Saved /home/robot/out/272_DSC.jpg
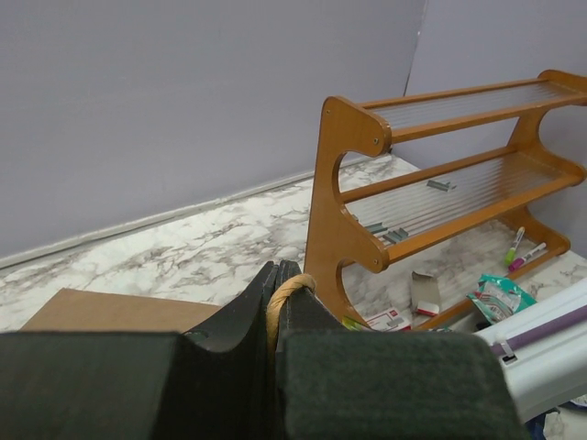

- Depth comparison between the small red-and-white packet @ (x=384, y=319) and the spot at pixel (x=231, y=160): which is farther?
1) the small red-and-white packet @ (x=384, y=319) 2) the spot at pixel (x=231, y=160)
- 2
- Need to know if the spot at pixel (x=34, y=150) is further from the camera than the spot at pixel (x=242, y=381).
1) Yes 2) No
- 1
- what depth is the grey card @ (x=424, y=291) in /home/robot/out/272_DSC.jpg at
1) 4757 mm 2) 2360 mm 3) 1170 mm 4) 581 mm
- 4
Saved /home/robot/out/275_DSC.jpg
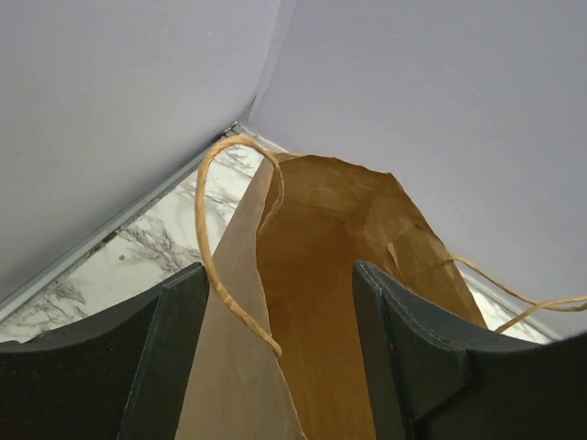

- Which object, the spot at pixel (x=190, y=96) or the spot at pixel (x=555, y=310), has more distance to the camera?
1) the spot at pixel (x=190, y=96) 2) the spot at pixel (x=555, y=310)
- 2
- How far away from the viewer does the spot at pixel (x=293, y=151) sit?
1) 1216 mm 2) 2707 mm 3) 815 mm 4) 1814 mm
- 3
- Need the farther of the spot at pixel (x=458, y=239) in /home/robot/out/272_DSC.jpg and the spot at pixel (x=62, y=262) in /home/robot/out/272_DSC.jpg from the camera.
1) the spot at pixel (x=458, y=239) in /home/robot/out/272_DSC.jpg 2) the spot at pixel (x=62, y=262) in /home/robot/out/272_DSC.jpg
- 1
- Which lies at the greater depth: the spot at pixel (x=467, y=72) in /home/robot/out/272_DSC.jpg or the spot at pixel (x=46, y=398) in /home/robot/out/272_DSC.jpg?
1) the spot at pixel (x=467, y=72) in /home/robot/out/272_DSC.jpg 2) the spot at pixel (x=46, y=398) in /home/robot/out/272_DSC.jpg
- 1
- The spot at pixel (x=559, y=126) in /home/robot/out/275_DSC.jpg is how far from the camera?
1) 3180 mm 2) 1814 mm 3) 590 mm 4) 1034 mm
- 3
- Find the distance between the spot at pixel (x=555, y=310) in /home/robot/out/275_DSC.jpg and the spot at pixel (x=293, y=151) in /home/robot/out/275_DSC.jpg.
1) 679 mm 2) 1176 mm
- 1
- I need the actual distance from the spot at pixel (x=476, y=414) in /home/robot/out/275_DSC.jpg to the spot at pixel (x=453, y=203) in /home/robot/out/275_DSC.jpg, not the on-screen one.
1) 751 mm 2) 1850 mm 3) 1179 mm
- 1
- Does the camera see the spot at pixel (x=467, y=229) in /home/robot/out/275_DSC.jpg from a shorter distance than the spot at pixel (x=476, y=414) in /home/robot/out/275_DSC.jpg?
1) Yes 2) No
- 2
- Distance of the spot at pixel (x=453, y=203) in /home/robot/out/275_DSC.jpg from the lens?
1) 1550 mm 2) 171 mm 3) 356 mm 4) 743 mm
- 4
